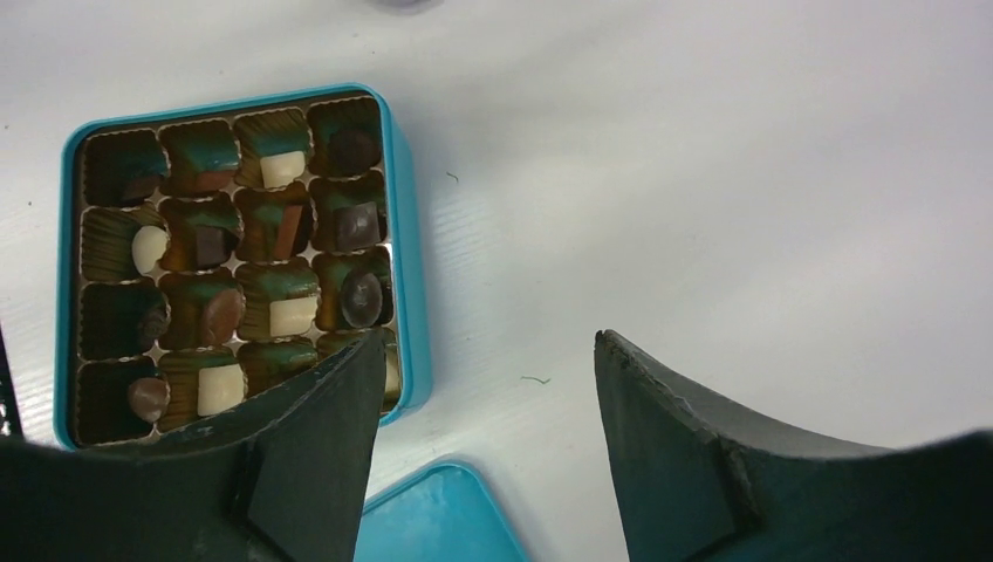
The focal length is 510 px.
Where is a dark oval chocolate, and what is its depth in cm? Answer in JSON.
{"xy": [360, 295], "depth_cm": 27.6}
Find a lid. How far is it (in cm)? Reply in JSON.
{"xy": [432, 520], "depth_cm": 28.7}
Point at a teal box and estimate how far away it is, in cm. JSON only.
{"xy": [163, 172], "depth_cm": 30.3}
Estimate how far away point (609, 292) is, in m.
0.30
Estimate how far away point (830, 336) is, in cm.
29.4
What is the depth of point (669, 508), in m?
0.09
